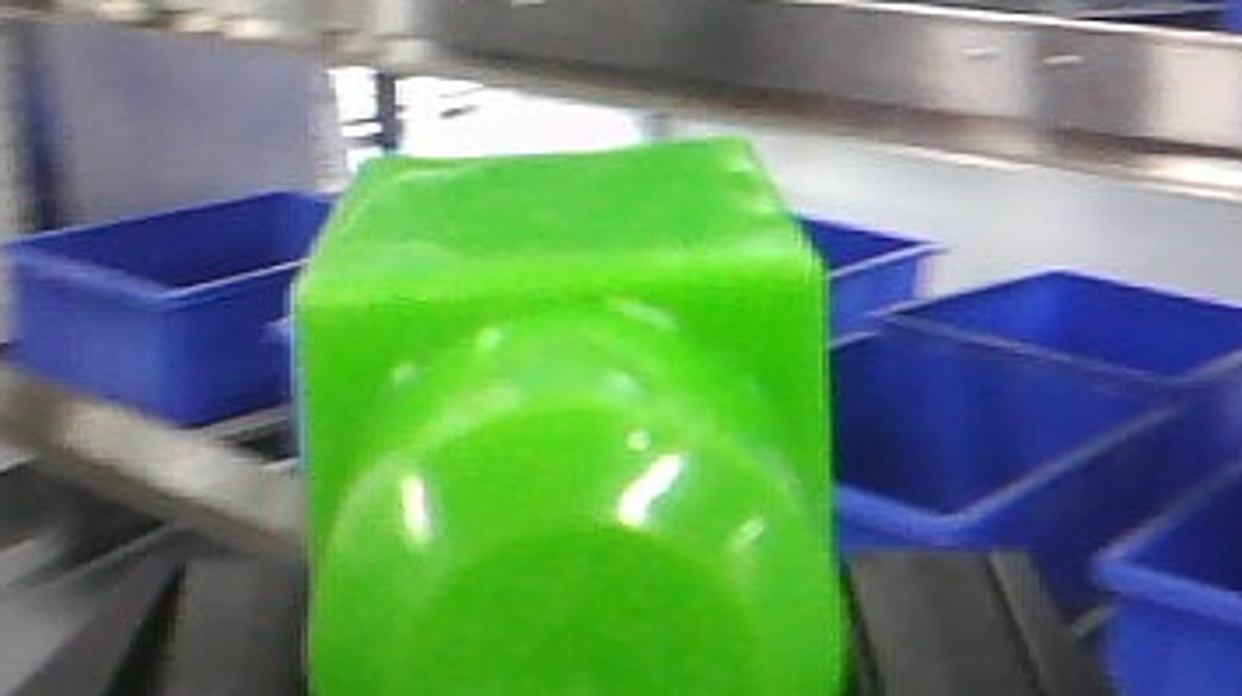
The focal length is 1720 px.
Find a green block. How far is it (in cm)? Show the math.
Position in the image: (565, 603)
Endpoints: (308, 635), (849, 613)
Span in pixels = sqrt((849 - 308)^2 + (635 - 613)^2) = 541 px
Actual span: about 3.1 cm
Distance from the camera = focal length * actual span / span in pixels = 1720 * 3.1 / 541 = 9.9 cm
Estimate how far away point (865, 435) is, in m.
1.871
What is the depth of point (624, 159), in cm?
13.9
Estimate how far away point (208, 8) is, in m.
1.657
